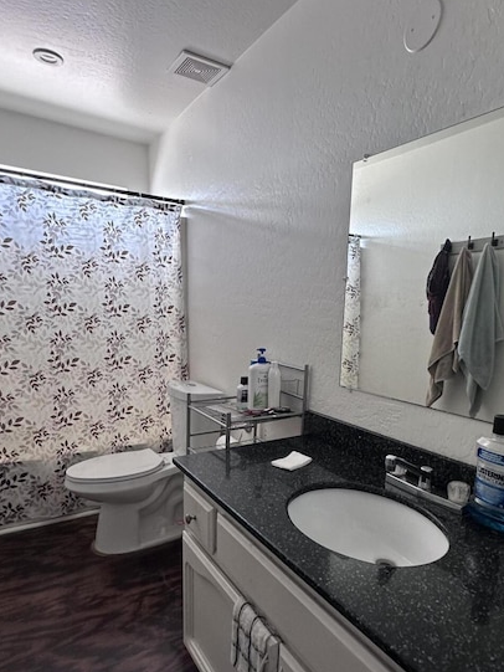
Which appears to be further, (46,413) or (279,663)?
(46,413)

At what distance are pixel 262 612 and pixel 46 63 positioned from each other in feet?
8.49

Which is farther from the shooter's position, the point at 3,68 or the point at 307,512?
the point at 3,68

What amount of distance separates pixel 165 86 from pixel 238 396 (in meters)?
1.77

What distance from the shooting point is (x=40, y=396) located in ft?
8.02

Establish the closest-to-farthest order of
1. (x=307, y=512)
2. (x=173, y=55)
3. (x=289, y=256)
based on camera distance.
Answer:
(x=307, y=512), (x=289, y=256), (x=173, y=55)

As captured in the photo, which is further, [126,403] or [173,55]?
[126,403]

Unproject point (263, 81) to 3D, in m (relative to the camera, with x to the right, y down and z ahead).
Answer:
(0.07, -1.07, 1.94)

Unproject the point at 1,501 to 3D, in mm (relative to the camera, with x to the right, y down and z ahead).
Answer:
(-1354, 923, 2373)

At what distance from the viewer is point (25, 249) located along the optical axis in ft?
7.95

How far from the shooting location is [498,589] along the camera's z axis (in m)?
0.69

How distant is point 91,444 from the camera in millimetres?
2570

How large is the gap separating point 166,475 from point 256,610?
1.38 meters

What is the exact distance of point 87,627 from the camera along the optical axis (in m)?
1.65

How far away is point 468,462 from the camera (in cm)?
104

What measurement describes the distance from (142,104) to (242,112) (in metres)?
0.85

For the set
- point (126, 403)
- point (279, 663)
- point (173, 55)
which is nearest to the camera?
point (279, 663)

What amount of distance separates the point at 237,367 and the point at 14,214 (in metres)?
1.40

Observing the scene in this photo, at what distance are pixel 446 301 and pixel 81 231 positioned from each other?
2.10 m

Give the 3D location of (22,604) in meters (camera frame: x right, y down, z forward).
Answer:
(-0.97, 1.16, 1.80)

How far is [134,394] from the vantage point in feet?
8.83

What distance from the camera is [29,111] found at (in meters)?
2.84

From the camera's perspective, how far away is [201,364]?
2.63 metres
